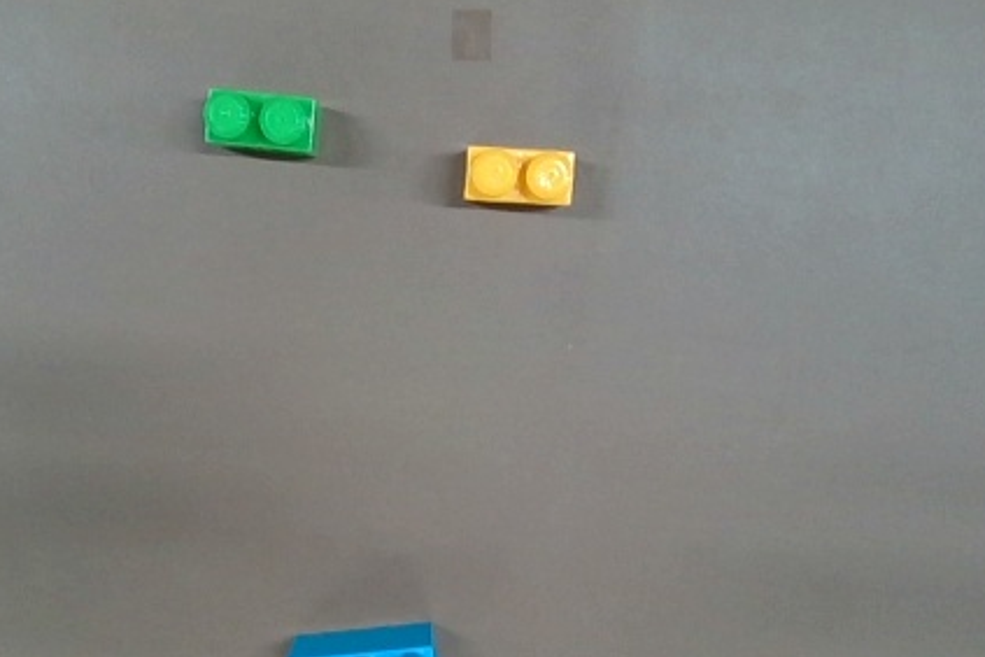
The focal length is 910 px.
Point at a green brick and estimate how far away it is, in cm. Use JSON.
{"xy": [250, 122], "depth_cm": 51.6}
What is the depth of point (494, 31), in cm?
54.5
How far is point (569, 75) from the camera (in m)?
0.548
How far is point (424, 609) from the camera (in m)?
0.605
